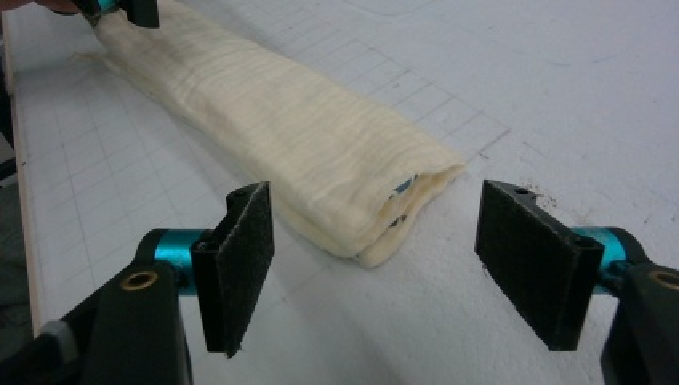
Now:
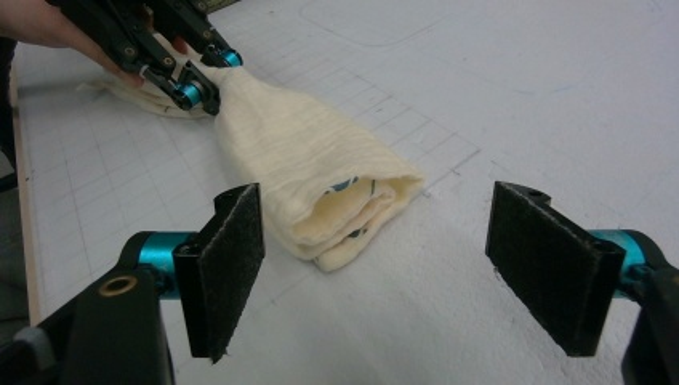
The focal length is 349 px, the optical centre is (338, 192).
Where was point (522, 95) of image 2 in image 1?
[557, 67]
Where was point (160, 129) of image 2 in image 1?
[161, 109]
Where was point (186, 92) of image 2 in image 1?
moved
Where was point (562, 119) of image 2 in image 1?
[604, 94]
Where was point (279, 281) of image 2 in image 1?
[290, 277]
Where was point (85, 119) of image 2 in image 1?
[82, 99]
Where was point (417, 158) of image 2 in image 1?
[439, 139]
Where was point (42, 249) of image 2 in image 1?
[40, 239]
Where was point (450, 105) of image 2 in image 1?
[476, 79]
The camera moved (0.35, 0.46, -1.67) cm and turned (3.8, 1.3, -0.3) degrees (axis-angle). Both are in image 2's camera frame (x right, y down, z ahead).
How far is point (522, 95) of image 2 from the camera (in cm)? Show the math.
Match in image 1: (557, 67)
Lens distortion: small
With the camera's turn undone = (557, 67) rotated by (-3.8, -1.3, 0.3) degrees = (542, 95)
Shift in x = 542 - 522 = 20 px
Pixels from centre = 542 - 338 = 204 px
Depth = (focal length · move right - pixels from centre · move ahead) / shift = (349 · 0.35 - 204 · (-1.67)) / 20 = (122.15 - (-340.68)) / 20 = 462.83 / 20 = 23.1 cm
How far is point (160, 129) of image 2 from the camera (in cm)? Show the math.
Match in image 1: (161, 109)
Lens distortion: small
With the camera's turn undone = (161, 109) rotated by (-3.8, -1.3, 0.3) degrees = (154, 131)
Shift in x = 154 - 160 = -6 px, too small to triangulate
Depth by eye ≈ 26.4 cm
